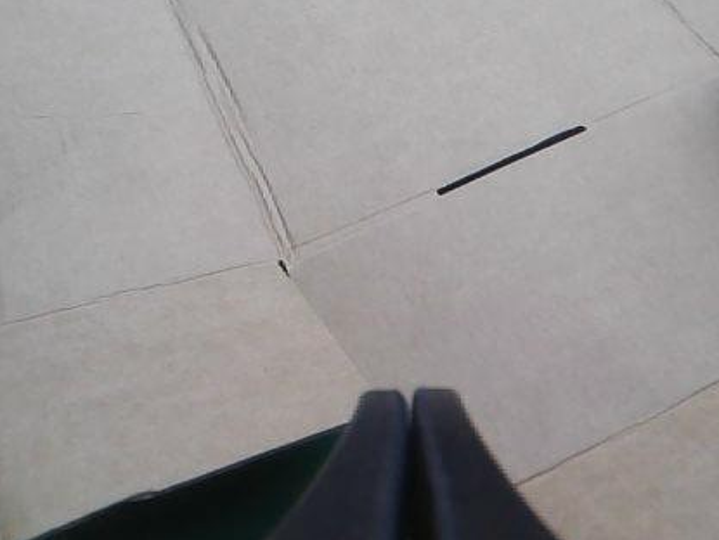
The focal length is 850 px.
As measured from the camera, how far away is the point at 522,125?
312 millimetres

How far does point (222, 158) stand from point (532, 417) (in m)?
0.153

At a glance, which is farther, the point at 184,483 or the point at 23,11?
the point at 23,11

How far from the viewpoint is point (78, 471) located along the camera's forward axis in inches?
8.63

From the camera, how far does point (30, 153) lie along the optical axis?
345 mm

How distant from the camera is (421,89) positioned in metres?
0.329

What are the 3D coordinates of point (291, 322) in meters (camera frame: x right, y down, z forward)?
(-0.022, 0.017, 0.286)

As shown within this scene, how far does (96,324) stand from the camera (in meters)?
0.271

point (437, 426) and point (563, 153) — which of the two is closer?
point (437, 426)

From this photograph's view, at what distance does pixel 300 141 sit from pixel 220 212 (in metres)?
0.041

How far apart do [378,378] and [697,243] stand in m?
0.113

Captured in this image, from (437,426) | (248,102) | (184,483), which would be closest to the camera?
(437,426)

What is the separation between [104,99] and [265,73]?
6.7 centimetres

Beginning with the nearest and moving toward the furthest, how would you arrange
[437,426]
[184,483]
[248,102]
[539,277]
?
1. [437,426]
2. [184,483]
3. [539,277]
4. [248,102]

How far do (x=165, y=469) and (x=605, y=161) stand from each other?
0.588 ft

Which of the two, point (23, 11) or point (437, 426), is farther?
point (23, 11)

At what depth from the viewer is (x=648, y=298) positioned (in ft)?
0.881

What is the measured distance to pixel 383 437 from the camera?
0.101m

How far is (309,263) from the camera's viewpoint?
29.7 centimetres

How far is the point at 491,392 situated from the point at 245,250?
0.101 metres

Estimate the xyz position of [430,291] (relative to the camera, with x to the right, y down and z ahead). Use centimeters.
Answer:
(2.4, 0.7, 28.3)

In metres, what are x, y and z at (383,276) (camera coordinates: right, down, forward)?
(0.008, 0.002, 0.290)

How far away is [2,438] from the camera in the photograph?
229mm
